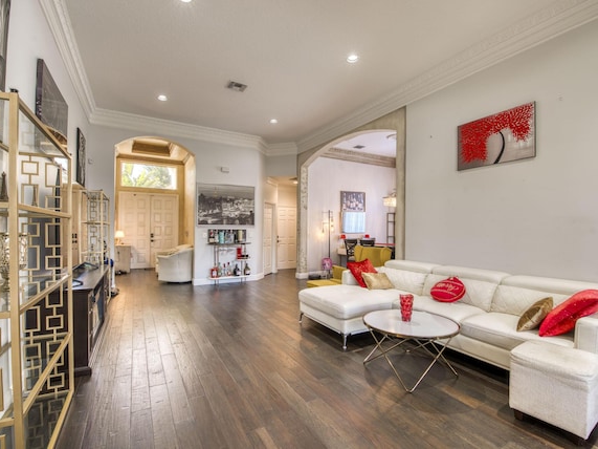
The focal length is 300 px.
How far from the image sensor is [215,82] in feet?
14.9

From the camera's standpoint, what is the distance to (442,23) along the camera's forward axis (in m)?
3.22

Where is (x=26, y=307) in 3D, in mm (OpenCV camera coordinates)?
(-1277, 390, 1415)

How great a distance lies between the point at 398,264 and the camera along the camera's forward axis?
14.4 ft

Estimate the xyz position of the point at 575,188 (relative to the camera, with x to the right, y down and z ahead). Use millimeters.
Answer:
(2661, -348, 2951)

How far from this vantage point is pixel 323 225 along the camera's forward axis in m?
8.44

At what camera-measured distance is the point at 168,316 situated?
442 cm

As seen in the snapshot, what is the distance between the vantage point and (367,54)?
378cm

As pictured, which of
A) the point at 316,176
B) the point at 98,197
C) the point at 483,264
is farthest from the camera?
the point at 316,176

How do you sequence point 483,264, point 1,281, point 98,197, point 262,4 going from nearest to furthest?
1. point 1,281
2. point 262,4
3. point 483,264
4. point 98,197

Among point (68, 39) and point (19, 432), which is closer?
point (19, 432)

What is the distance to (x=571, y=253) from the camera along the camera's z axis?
2.97 metres

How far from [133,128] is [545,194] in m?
6.69

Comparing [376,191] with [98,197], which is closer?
[98,197]

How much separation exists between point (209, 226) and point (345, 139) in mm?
3527

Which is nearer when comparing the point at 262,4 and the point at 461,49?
the point at 262,4

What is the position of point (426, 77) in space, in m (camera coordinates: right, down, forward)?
(1.78, -2.05, 4.26)

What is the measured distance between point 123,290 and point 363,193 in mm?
6696

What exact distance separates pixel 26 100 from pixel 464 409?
4.18 meters

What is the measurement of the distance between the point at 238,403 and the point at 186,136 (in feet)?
18.9

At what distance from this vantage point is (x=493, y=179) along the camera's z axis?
3.59 meters

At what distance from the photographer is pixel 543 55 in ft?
10.4

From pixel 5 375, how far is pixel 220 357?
64.6 inches
